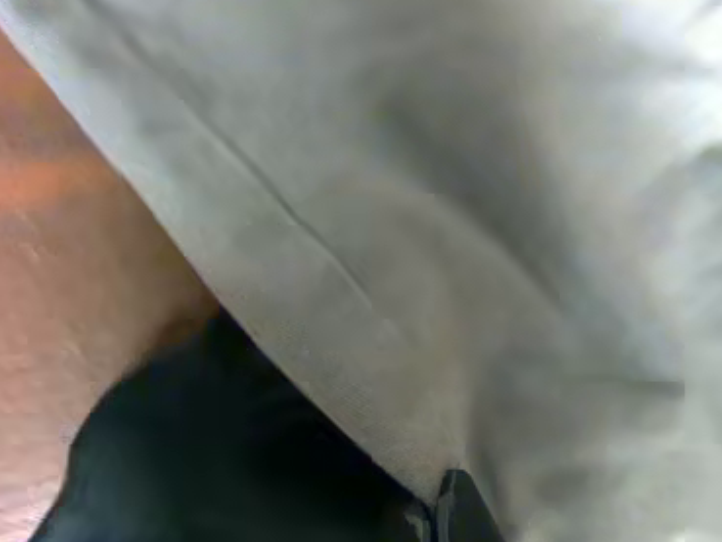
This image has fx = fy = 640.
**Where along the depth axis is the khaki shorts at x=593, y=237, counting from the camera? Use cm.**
Roughly 14.1 centimetres

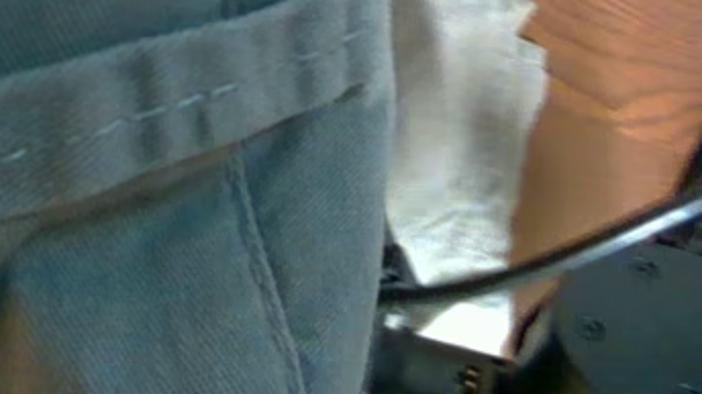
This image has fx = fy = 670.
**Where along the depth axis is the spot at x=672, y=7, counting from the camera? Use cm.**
Roughly 57.3 centimetres

